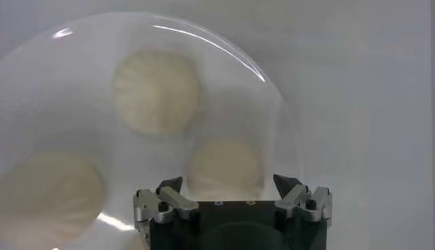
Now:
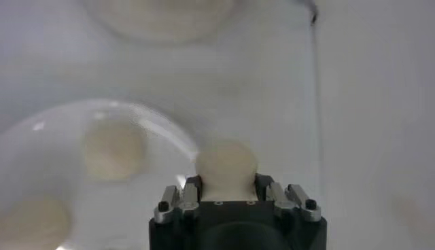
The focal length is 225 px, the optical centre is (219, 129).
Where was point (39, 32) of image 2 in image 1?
out of view
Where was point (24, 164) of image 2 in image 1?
[34, 106]
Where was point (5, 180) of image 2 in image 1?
[12, 128]
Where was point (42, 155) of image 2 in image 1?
[59, 96]
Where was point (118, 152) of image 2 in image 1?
[163, 95]
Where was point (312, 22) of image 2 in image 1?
out of view
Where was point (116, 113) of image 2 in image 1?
[159, 35]
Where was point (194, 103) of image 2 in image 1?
[265, 29]
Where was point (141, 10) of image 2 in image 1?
out of view
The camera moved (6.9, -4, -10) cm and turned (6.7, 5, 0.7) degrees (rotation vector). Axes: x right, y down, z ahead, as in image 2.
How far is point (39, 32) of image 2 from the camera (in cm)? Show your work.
Match in image 1: out of view, so can't triangulate
Depth by eye ≈ 31.8 cm
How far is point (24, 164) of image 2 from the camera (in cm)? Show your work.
Match in image 1: (34, 106)
Lens distortion: small
Without the rotation = (34, 106) rotated by (-6.7, -5, -0.7) degrees = (-1, 134)
Shift in y = 134 - 164 = -30 px
Pixels from centre = 134 - 129 = 5 px
Depth = (focal length × move down - pixels from centre × move ahead) / shift = (225 × (-4) - 5 × (-10)) / (-30) = (-900 - (-50)) / (-30) = -850 / (-30) = 28.3 cm
